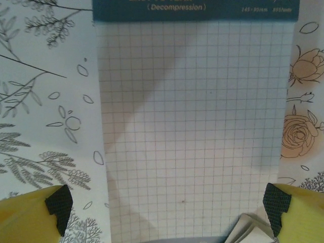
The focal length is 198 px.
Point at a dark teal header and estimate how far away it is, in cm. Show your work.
Position in the image: (195, 10)
Edge pixels: (92, 11), (298, 11)
Apparent size = 298 - 92 = 206 px
Actual size ≈ 10.2 cm
Distance from the camera = focal length * actual size / apparent size = 198 * 10.2 / 206 = 9.8 cm
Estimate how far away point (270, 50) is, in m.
0.104
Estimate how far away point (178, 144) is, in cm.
11.2
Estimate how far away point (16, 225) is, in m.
0.062
